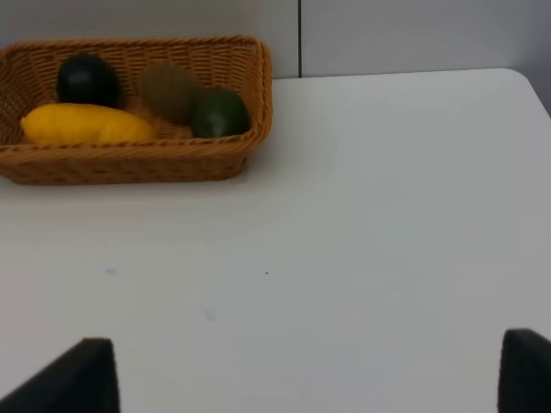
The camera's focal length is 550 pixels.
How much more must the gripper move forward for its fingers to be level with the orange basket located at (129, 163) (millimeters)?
Roughly 364 millimeters

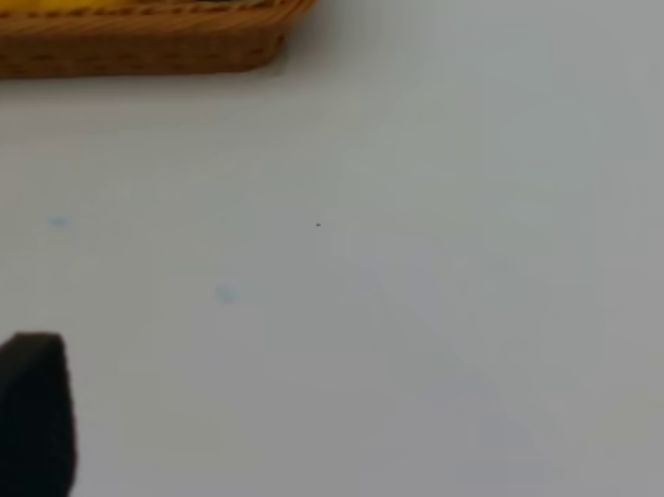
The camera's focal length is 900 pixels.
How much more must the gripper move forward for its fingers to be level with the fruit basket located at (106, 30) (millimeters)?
Roughly 345 millimeters

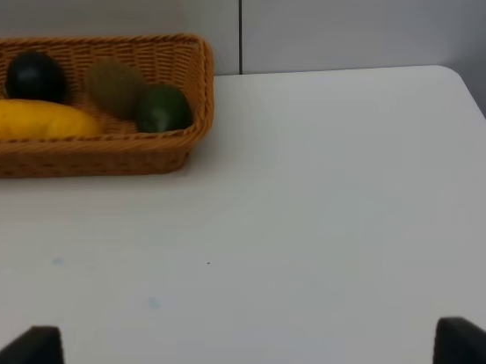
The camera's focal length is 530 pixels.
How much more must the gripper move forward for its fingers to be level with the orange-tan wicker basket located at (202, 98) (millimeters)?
Roughly 401 millimeters

